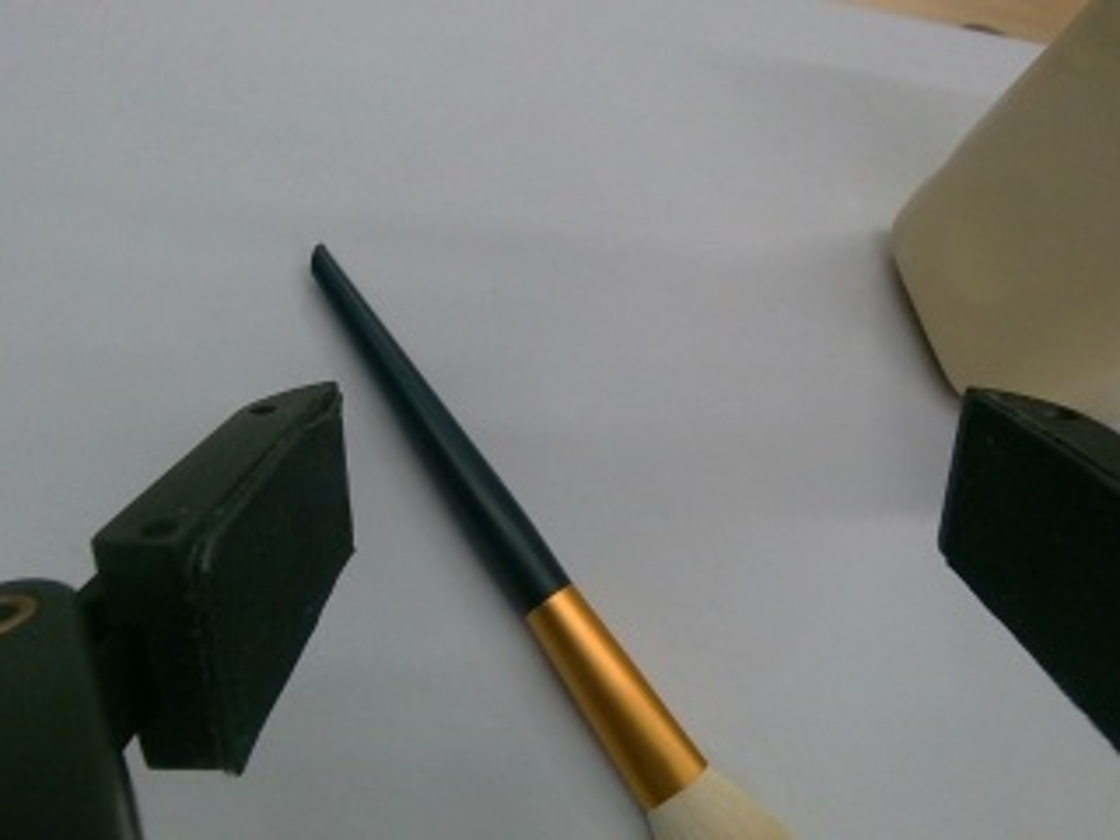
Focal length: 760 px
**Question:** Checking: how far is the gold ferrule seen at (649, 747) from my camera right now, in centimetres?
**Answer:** The depth is 15.3 cm.

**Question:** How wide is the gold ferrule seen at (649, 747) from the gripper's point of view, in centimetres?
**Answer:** Just about 1.4 cm.

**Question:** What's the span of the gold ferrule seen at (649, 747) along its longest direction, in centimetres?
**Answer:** I make the gold ferrule seen at (649, 747) about 4.6 cm.

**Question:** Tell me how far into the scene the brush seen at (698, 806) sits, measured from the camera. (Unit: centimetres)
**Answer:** 14.8 cm from the camera.

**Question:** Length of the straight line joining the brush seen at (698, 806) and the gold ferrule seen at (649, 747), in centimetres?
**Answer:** It comes to 1.4 cm.

